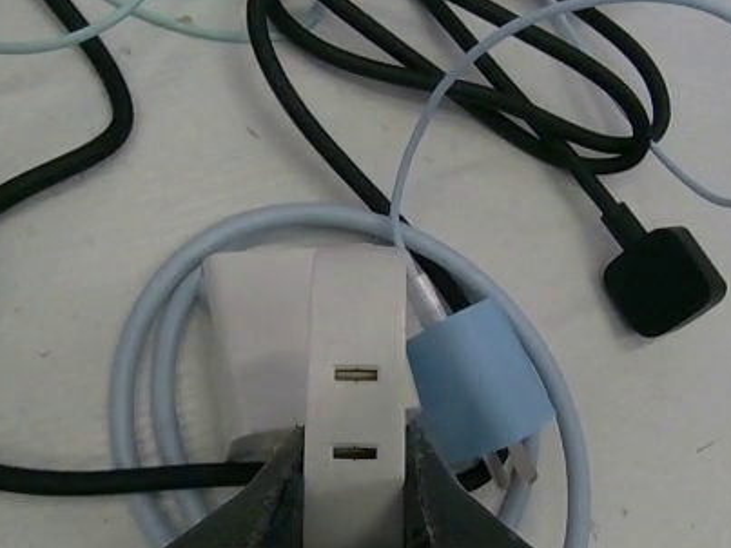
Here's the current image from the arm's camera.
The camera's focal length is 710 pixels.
what is distance of the point at (403, 483) to the camera

Somewhere near 11.3 cm.

What's the camera-distance offset of the point at (722, 156) beyond the point at (365, 77)?

5.7 cm.

Given the point at (227, 147) and the point at (31, 338), return the one farther from the camera.

The point at (227, 147) is further away.

What's the distance from my viewpoint to the point at (93, 13)?

It's roughly 24.9 cm from the lens.

how far is the point at (31, 338) from the point at (227, 147) in real life

I'd say 8.8 cm.

camera to the point at (584, 441) distance pls

That's 24.1 cm.

I'm wondering how far the point at (722, 156) is from the point at (365, 77).

Estimated: 17.6 cm.

